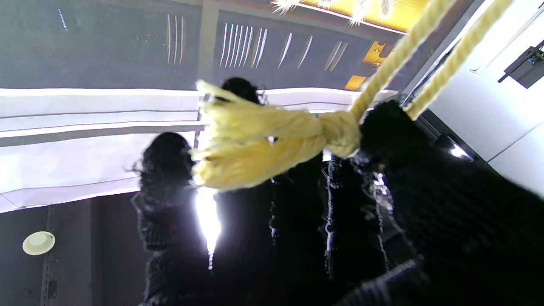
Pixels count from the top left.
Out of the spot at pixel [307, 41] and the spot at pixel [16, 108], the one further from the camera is the spot at pixel [307, 41].
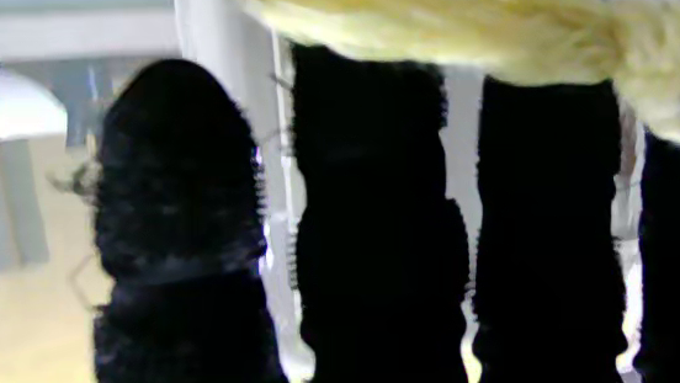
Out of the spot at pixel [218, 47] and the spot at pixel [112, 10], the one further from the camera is the spot at pixel [112, 10].
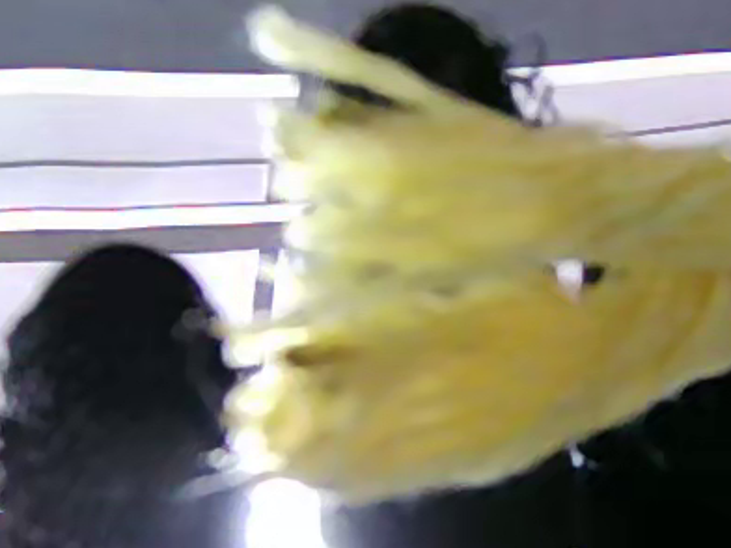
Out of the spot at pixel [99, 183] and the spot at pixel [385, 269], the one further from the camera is the spot at pixel [99, 183].
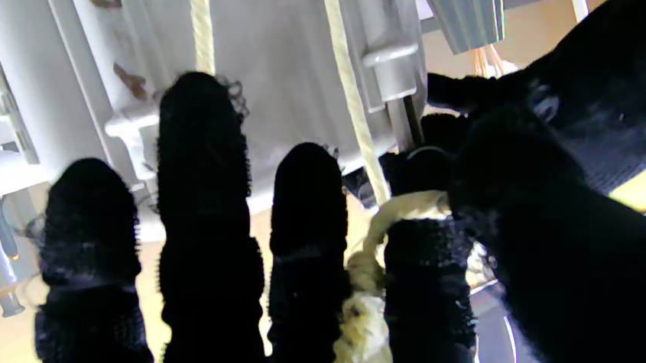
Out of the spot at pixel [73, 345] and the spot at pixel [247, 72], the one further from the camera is the spot at pixel [247, 72].
